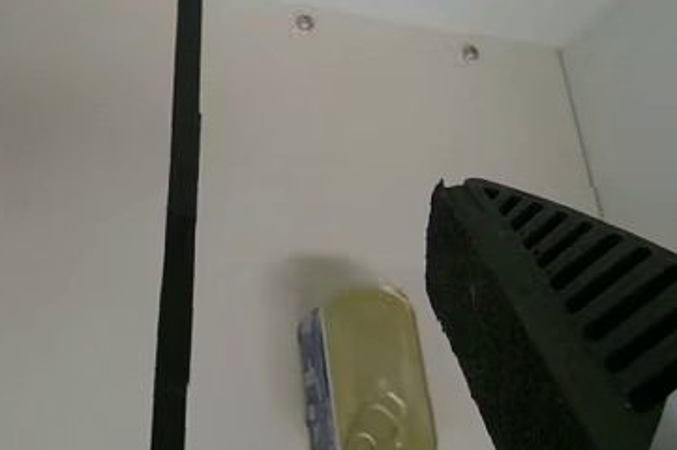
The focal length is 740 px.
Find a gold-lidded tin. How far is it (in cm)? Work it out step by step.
Position in the image: (381, 374)
Endpoints: (304, 394), (424, 374)
Span in the image = sqrt((424 - 304)^2 + (394 - 374)^2) = 122 px
Physical span ≈ 6.7 cm
Distance = focal length * physical span / span in the image = 740 * 6.7 / 122 = 40.6 cm
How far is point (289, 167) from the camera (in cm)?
49.3
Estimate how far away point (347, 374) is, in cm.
38.6
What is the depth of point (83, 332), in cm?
40.8
